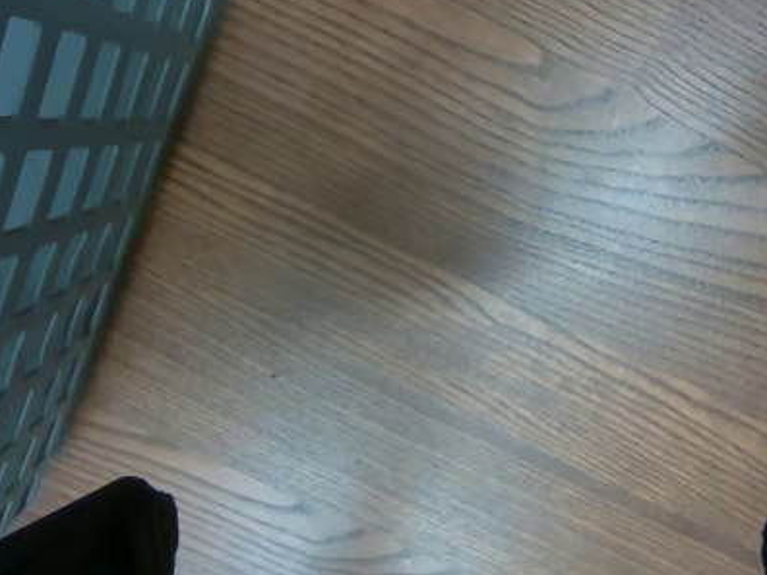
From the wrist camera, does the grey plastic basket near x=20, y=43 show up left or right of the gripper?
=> Left
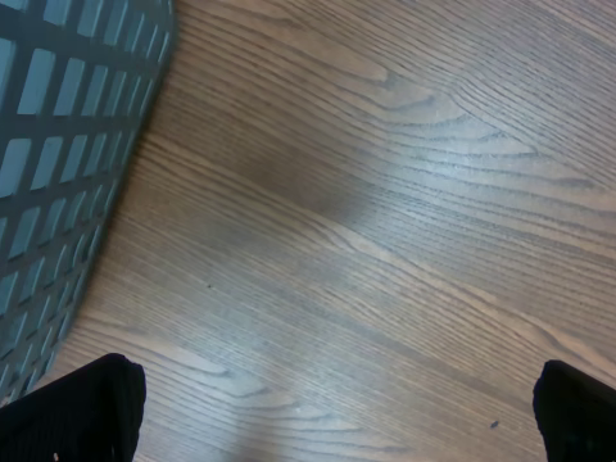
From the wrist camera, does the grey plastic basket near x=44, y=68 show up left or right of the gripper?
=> Left
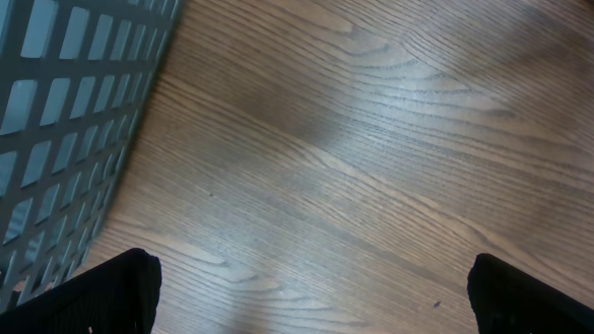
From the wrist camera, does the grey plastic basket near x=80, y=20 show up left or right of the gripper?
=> Left
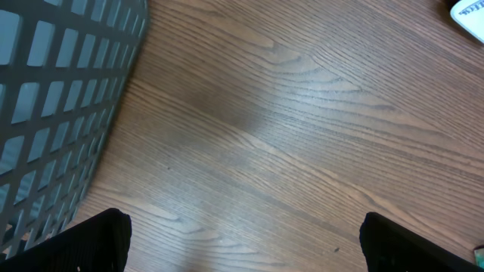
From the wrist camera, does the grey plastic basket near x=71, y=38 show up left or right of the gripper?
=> Left
